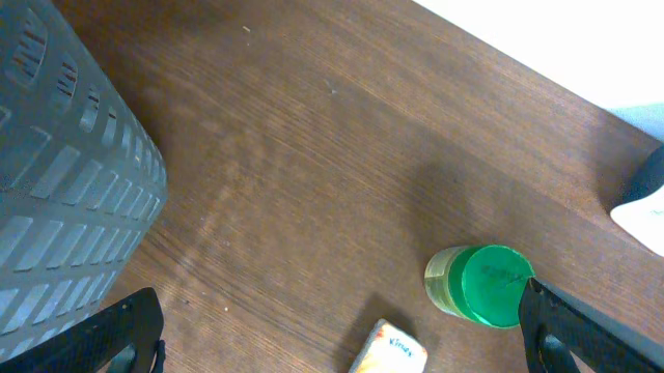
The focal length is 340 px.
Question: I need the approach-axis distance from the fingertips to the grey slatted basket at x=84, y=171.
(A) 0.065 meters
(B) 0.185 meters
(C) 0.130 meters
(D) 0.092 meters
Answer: D

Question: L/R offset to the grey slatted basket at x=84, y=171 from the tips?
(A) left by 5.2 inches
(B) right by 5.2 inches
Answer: A

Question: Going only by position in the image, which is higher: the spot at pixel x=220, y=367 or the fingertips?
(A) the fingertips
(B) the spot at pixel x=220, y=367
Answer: A

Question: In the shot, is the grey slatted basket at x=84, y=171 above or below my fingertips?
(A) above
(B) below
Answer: A

